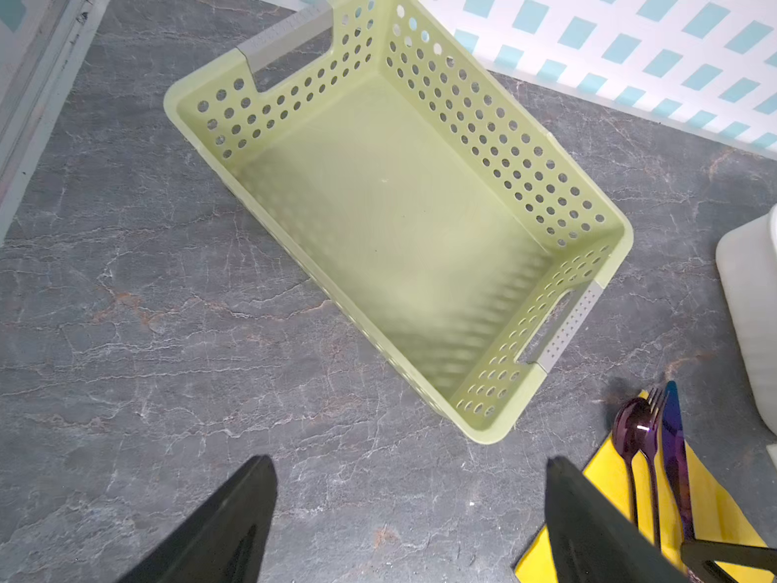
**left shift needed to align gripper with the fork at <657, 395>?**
no

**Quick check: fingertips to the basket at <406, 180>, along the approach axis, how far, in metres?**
0.272 metres

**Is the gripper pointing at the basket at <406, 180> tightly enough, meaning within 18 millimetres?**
no

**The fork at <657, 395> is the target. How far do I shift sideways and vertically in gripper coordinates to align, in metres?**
0.248 metres to the right and 0.148 metres down

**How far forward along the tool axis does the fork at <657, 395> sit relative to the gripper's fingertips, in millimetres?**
183 millimetres

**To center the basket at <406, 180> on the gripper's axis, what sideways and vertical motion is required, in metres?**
0.003 metres to the right and 0.029 metres up

